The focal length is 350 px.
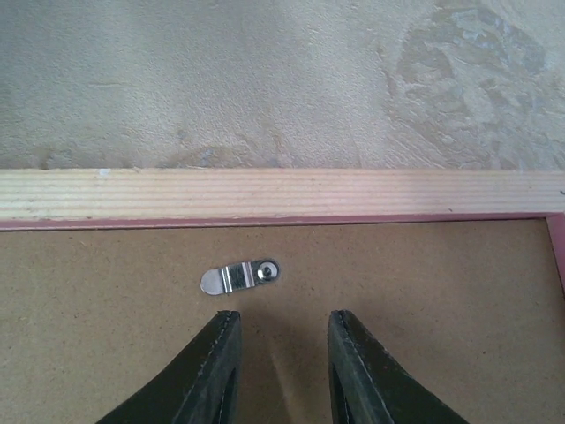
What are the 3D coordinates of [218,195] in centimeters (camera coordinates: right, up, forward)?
(-1.8, 0.4, 10.0)

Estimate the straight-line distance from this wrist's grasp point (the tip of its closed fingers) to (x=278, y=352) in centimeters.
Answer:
1.4

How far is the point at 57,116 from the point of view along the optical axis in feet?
0.392

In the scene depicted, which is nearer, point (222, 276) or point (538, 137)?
point (222, 276)

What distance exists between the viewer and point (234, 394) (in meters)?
0.092

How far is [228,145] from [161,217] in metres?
0.041

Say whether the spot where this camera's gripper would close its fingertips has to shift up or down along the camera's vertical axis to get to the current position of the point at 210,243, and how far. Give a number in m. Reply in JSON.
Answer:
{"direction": "up", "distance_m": 0.023}

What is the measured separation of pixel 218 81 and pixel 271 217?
2.47 inches

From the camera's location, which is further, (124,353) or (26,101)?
(26,101)

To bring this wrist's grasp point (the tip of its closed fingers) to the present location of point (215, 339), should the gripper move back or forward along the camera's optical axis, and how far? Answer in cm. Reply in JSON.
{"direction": "back", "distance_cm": 1.9}

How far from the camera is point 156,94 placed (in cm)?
12.6

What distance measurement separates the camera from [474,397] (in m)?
0.111

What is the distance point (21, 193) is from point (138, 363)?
57mm

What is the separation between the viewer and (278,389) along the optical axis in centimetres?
10.2

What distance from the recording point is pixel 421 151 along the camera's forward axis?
0.136 m

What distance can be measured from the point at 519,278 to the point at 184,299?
11.7 centimetres

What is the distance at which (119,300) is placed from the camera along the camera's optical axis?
0.101 meters

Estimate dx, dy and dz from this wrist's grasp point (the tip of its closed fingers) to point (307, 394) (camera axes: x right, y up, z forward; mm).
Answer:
(7, -22, 8)

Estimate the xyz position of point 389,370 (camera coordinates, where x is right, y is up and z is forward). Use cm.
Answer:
(2.0, -2.9, 6.3)

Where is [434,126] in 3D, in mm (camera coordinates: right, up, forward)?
(62, 34, 140)

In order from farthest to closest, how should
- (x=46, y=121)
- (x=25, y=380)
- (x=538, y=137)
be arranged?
(x=538, y=137)
(x=46, y=121)
(x=25, y=380)

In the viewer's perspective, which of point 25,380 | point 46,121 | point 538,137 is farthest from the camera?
point 538,137

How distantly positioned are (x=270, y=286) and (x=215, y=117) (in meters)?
0.065

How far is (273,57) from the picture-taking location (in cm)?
13.8

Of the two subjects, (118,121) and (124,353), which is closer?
(124,353)

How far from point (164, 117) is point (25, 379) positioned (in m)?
0.090

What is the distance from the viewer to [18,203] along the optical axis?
9.2 centimetres
